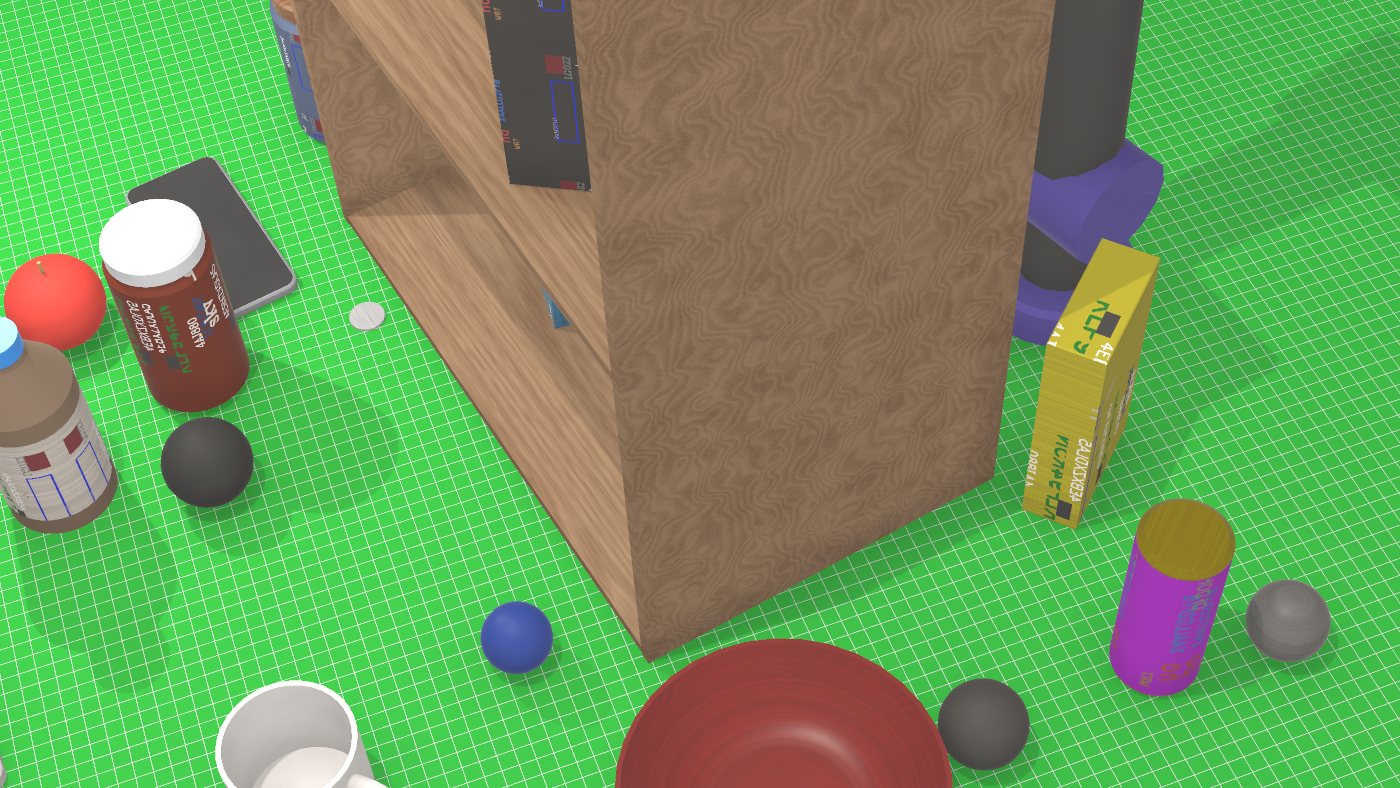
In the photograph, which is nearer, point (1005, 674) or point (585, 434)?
point (1005, 674)

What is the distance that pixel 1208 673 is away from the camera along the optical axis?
125.9cm

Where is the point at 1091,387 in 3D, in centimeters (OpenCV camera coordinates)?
(22.1, -0.4, 121.2)

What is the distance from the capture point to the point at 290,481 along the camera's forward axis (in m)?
1.36

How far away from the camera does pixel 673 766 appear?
121.8 cm

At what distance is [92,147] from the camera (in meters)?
1.55

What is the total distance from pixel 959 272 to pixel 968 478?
0.21 meters

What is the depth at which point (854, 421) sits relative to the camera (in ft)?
3.96

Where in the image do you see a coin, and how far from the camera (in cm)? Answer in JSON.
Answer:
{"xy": [367, 316], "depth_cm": 144.3}

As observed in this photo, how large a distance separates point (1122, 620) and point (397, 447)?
1.551ft

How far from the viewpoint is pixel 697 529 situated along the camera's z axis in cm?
119.7

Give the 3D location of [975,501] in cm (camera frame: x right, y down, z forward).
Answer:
(17.2, 6.7, 133.8)

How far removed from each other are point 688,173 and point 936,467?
38.5cm

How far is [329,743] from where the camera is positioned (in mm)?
1239

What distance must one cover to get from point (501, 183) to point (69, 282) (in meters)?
0.40

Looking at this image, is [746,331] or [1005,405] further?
[1005,405]

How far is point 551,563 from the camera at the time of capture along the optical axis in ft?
4.33

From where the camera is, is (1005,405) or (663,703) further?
(1005,405)
